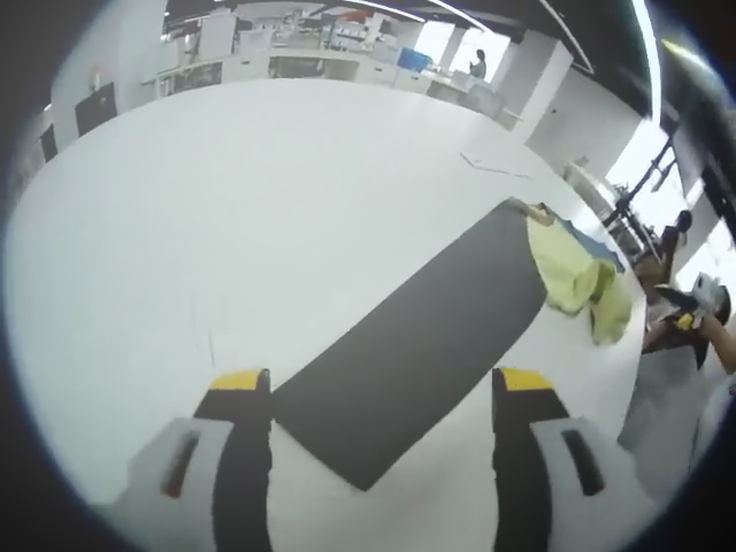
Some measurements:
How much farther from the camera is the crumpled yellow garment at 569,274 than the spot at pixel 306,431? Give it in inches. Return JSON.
{"value_in": 7.3}
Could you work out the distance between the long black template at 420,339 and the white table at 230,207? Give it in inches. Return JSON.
{"value_in": 8.9}
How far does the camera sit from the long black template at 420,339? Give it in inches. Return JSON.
{"value_in": 7.3}
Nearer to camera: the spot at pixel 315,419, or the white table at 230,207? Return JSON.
{"value": "spot at pixel 315,419"}
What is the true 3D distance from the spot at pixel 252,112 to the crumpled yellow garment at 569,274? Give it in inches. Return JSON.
{"value_in": 26.2}
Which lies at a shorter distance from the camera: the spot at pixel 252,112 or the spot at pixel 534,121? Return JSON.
{"value": "spot at pixel 252,112"}
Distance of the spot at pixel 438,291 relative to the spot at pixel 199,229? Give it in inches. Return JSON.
{"value_in": 9.5}
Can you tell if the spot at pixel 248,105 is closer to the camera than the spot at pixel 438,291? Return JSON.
{"value": false}
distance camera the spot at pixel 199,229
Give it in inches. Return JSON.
{"value_in": 7.4}
